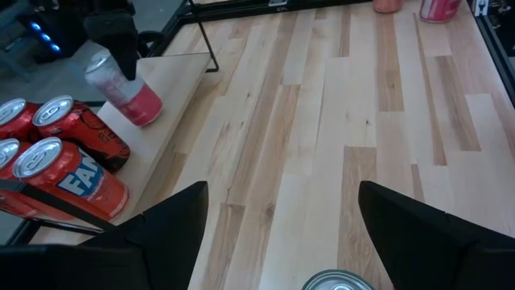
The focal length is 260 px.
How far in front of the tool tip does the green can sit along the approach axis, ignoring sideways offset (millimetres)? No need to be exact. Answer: 52
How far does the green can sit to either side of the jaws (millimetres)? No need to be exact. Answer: right 43
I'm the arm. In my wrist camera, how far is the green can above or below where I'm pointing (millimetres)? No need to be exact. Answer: down 102
